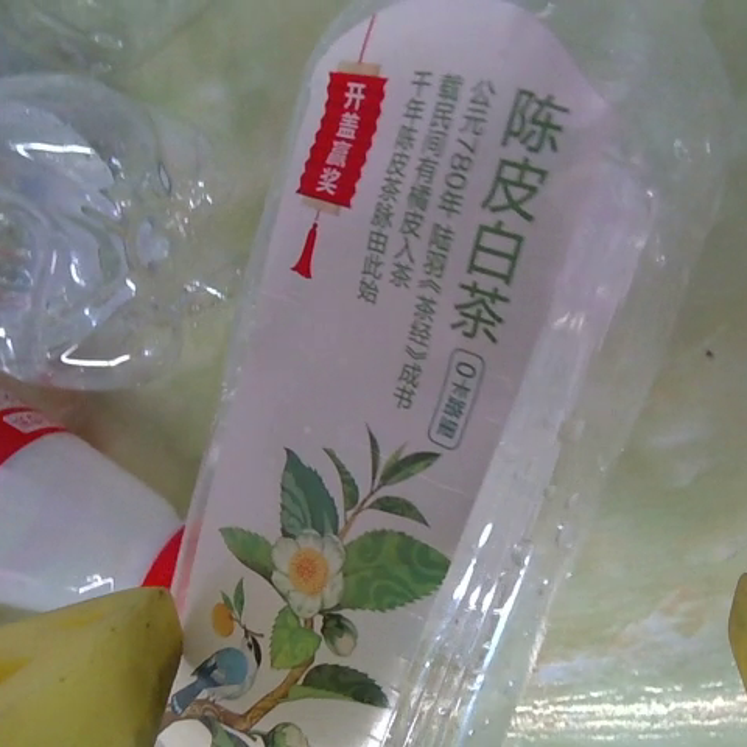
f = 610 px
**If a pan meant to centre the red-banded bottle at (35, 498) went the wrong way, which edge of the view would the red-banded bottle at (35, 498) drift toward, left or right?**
left

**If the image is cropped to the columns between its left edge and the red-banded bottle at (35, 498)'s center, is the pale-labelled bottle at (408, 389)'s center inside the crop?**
no

